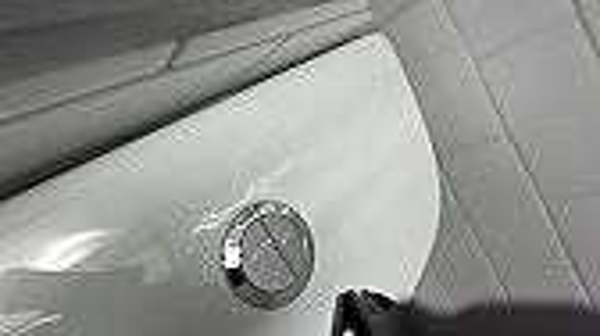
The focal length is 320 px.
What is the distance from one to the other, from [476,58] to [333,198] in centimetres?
21.3

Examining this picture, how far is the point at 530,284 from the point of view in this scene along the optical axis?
0.346 meters

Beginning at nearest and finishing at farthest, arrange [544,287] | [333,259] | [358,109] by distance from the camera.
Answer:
[333,259]
[358,109]
[544,287]

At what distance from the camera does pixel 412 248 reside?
26.9cm

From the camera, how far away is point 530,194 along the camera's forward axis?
1.043 feet

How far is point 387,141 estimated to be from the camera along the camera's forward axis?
28.3 centimetres

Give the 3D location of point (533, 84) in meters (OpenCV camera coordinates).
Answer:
(0.213, -0.084, 0.285)

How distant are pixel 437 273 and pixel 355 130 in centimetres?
27.5

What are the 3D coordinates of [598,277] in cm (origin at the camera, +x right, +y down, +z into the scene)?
(28.6, 9.4, 30.0)

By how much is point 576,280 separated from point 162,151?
393 millimetres

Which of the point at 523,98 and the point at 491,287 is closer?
the point at 523,98

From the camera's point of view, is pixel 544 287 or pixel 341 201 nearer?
pixel 341 201

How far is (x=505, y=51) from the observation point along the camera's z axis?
293mm

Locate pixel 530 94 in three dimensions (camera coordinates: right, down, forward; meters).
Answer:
(0.213, -0.075, 0.289)

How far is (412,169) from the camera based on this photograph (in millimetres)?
295

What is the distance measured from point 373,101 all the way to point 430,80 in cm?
10.5

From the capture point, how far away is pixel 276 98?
22.4 cm

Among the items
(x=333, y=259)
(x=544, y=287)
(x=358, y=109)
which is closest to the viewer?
(x=333, y=259)

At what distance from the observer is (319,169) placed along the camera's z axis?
0.230m

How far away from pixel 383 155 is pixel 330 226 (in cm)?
9.1

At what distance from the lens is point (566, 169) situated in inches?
11.39

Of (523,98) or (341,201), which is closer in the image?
(341,201)

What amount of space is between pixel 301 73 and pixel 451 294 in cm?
36.0
